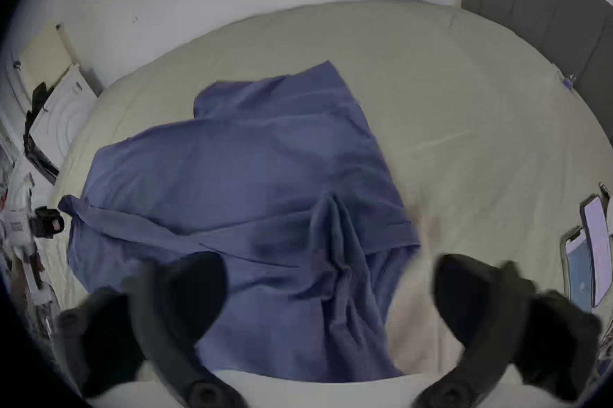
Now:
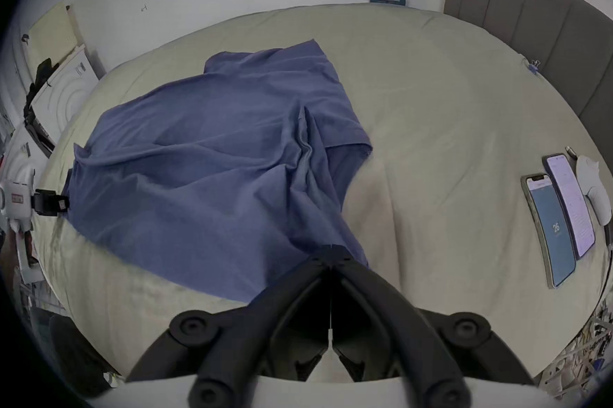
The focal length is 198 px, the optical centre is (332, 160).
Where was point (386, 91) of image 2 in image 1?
[429, 142]
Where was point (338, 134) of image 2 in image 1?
[380, 231]
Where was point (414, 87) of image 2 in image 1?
[461, 132]
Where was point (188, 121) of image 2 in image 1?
[185, 189]
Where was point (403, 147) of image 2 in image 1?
[453, 233]
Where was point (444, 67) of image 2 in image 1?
[486, 94]
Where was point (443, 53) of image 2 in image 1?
[481, 72]
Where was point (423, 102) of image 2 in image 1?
[473, 158]
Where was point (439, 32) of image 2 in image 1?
[468, 38]
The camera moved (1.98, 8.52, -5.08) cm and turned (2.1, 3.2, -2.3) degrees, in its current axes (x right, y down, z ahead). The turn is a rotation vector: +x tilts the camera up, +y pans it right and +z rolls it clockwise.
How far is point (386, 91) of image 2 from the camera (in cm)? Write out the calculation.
Match in image 1: (429, 142)
Lens distortion: too large to triangulate
Estimated depth ≈ 24.9 cm
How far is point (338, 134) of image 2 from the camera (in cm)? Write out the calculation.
Match in image 1: (380, 231)
Lens distortion: small
Without the rotation = (380, 231) rotated by (-2.1, -3.2, 2.3) degrees = (366, 240)
Parallax in y = 240 - 134 = 106 px
Pixels from centre = 240 - 160 = 80 px
Depth = (focal length * move down - pixels from centre * move ahead) / parallax = (198 * 8.52 - 80 * (-5.08)) / 106 = (1686.96 - (-406.4)) / 106 = 2093.36 / 106 = 19.7 cm
